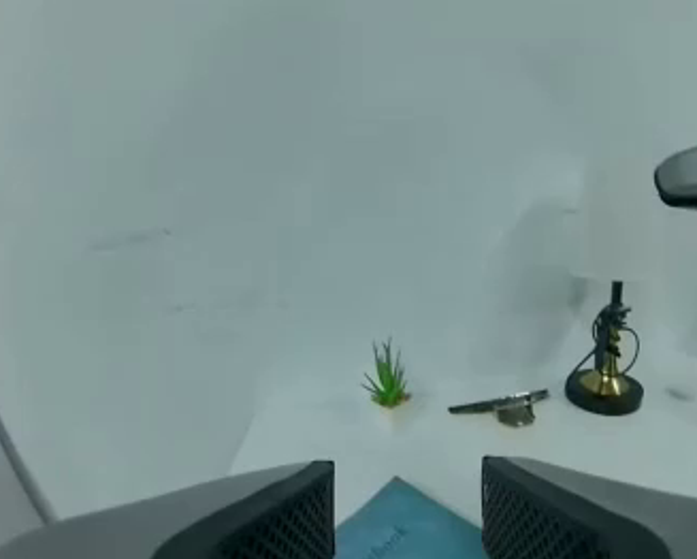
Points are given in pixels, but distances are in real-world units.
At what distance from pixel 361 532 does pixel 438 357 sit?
11.57 inches

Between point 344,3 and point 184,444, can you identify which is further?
point 184,444

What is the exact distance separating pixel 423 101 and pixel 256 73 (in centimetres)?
25.1

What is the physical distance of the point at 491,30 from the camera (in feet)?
1.39

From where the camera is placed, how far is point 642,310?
476 mm

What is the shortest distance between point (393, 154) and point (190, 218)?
31.2 centimetres

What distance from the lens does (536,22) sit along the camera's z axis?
1.367 feet

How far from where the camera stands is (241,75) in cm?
44.3

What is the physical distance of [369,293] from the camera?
1.577 feet

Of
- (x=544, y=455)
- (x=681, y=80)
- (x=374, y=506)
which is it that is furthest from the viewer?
(x=681, y=80)

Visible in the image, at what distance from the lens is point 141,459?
52.2 centimetres

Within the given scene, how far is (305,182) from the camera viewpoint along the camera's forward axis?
462 mm

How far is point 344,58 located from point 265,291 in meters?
0.37

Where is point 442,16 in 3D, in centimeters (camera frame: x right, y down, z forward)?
(13.2, -42.7, 42.4)

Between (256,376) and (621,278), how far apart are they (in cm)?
54.3

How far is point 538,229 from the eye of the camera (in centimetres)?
46.3

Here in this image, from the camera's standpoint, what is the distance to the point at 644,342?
0.48 meters

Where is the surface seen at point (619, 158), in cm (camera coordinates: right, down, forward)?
(47.9, -23.0, 44.1)

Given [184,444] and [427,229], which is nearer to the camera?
[427,229]

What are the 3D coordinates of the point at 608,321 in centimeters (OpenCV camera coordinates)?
(37.5, 5.9, 37.3)

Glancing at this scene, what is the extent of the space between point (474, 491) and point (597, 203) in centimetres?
41.6

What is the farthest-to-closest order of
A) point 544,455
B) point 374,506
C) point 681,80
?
1. point 681,80
2. point 544,455
3. point 374,506

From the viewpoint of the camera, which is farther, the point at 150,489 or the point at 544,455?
the point at 150,489
